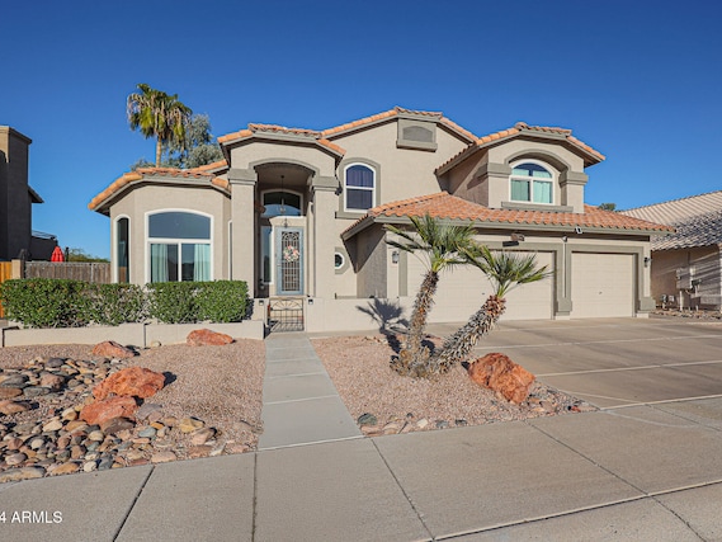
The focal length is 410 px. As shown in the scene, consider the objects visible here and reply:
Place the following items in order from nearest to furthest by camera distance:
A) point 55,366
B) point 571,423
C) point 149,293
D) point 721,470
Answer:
point 721,470 → point 571,423 → point 55,366 → point 149,293

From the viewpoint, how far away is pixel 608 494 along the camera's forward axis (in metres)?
3.22

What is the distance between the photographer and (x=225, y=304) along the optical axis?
1017 centimetres

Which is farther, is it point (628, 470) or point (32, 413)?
point (32, 413)

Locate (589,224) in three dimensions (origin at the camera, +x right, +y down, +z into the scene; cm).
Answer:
(791, -163, 1372)

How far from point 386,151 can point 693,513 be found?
15755 mm

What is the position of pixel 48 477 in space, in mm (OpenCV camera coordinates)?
(-2754, 1827, 3698)

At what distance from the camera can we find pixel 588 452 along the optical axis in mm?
3952

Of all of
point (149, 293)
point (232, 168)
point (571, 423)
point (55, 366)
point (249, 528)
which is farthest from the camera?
point (232, 168)

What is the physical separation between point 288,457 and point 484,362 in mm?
3394

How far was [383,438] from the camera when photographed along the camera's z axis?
173 inches

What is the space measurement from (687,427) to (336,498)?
13.5 feet

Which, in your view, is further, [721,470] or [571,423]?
[571,423]

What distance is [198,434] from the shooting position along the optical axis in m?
4.43

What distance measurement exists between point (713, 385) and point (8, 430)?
9516 mm

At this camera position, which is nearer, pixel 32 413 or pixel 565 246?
pixel 32 413

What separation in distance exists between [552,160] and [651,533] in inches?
593

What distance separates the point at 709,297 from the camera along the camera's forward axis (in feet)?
54.8

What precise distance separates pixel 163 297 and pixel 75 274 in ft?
21.2

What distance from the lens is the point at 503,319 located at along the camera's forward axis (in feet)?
44.7

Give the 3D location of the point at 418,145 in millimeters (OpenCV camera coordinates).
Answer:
(2451, -5370, 17210)

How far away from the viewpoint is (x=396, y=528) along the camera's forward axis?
288 cm

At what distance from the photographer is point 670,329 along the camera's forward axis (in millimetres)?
11650
